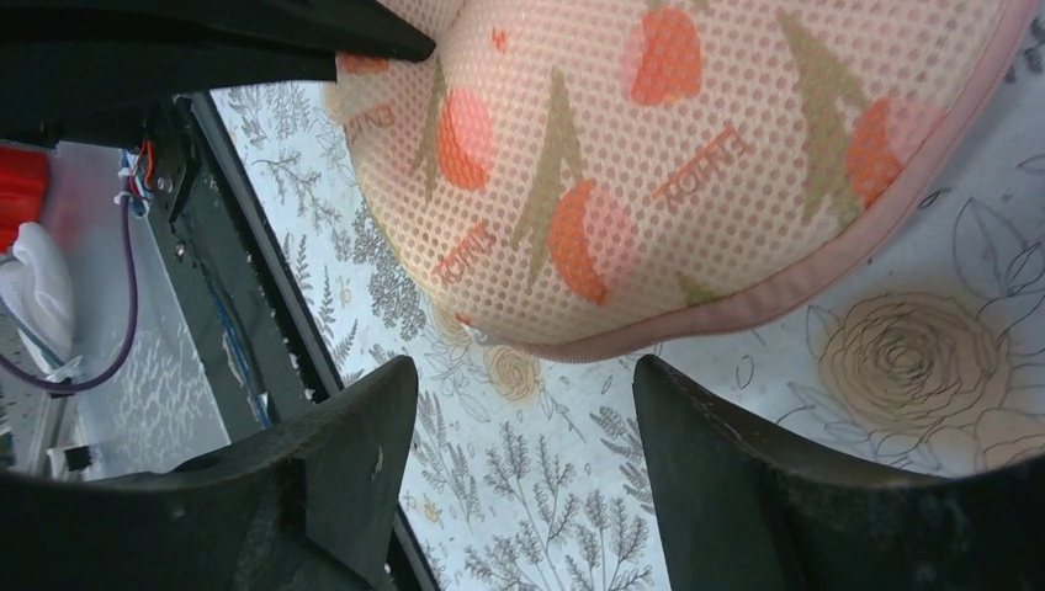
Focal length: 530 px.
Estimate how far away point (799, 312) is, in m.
0.161
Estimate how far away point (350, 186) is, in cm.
29.7
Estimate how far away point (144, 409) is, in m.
0.527
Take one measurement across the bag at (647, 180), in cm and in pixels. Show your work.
True size ≈ 14.7 cm
Edges: (357, 180), (931, 180)
Size in pixels = 931 − 357 = 574 px
